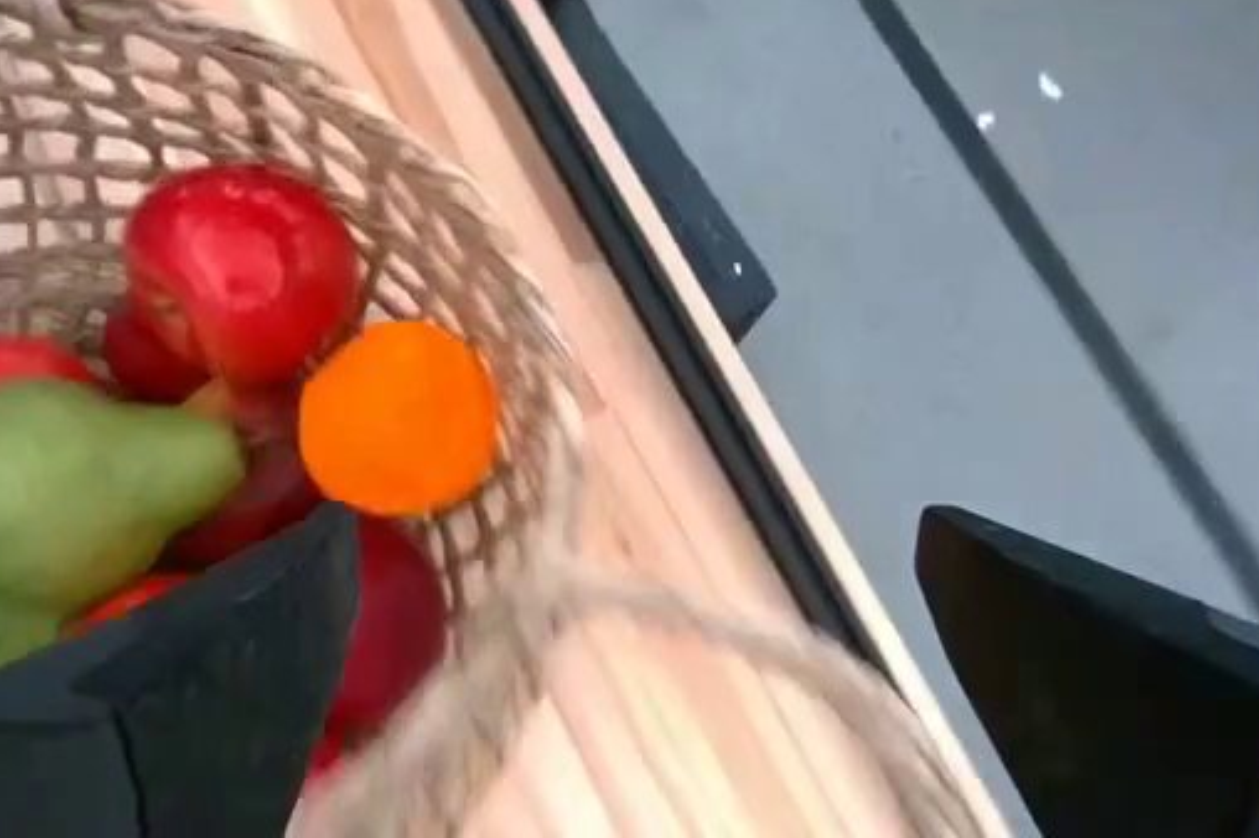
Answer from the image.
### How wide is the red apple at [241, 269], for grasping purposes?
About 7.6 cm across.

